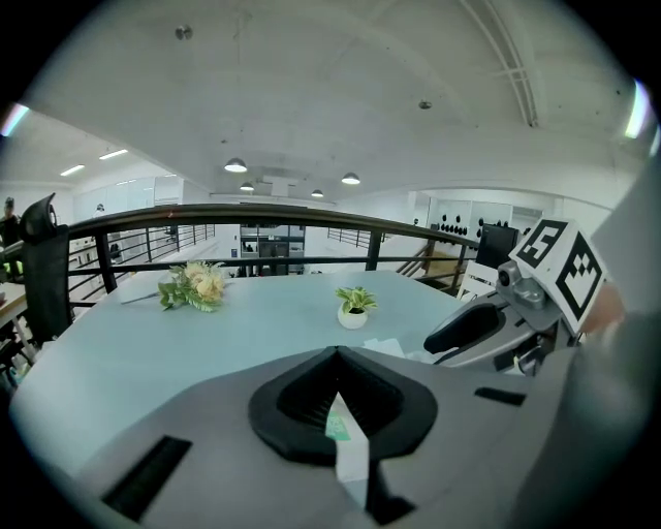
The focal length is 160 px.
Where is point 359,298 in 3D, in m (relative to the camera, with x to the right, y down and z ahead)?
(0.052, 0.058, 0.298)

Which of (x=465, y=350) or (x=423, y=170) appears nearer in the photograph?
(x=465, y=350)

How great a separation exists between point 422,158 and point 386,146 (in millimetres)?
1004

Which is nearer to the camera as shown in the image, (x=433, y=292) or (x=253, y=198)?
(x=433, y=292)

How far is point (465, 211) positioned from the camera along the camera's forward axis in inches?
149.36

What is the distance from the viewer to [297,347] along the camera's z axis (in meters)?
0.240

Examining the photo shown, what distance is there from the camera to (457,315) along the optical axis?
0.533ft

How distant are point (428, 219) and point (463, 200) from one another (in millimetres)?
1324

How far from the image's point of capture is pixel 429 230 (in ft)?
3.368

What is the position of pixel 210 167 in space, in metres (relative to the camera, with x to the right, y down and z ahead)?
(-3.888, -3.189, 3.668)

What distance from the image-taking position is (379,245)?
87.3 centimetres

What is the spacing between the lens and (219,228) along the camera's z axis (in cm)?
537.7

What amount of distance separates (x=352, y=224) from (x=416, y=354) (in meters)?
0.641

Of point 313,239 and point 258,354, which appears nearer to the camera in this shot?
point 258,354

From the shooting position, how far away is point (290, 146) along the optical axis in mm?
3645

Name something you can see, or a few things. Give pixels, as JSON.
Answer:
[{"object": "pack", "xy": [349, 441]}]

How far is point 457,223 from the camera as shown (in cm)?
404.0

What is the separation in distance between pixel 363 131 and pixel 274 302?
4.286 meters
